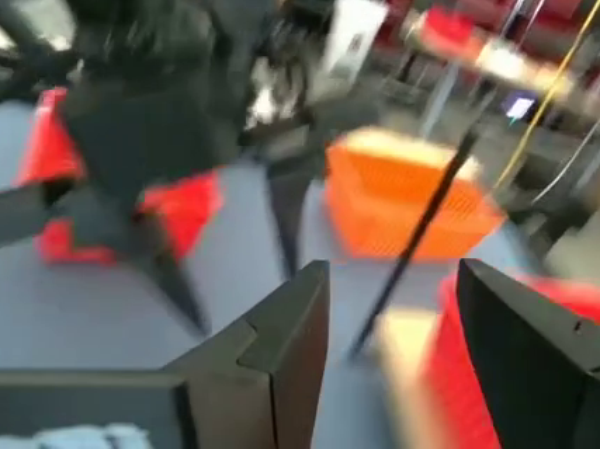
**Question:** Which side border of the image, right or left, has more space between it and the red basket at 186,202?
**Answer:** Right

**Question:** With the camera turning leftward, would whatever is at the centre of the current view leave the shot later or earlier than the red basket at 186,202?
**Answer:** Earlier

